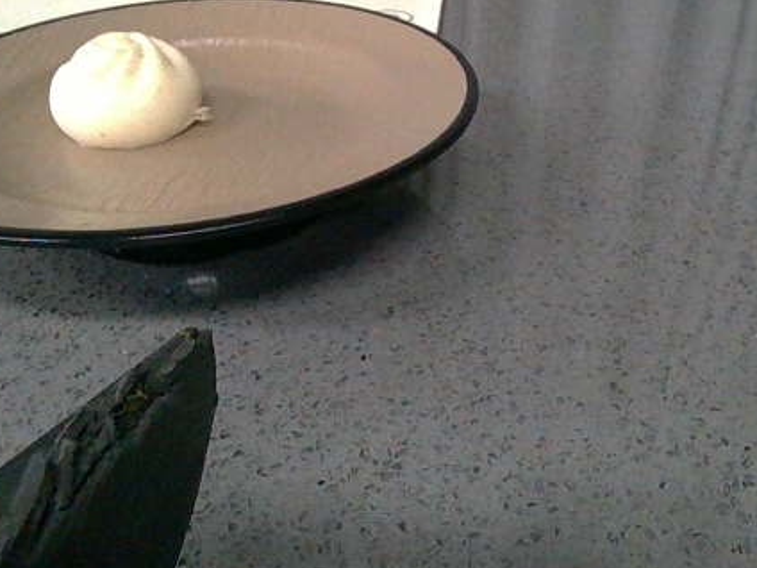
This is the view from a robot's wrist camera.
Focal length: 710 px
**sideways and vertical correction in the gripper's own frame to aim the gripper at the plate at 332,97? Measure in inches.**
left: 2.1 inches; down: 2.2 inches

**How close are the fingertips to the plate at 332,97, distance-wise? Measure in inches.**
approximately 9.4 inches

